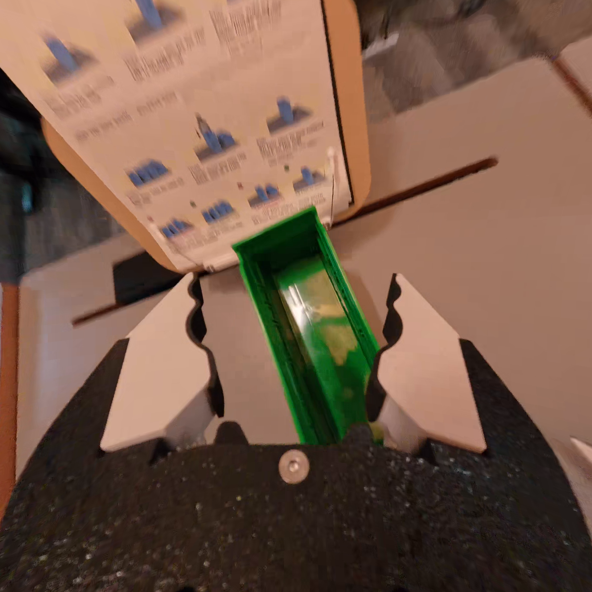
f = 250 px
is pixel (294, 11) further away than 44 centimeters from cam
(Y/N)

N

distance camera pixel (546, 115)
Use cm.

42.8 centimeters

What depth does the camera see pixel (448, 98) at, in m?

0.475 meters

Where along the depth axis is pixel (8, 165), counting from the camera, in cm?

169.9 centimeters

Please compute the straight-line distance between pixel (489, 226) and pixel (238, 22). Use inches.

17.2 inches

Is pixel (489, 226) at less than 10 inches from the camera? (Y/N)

N

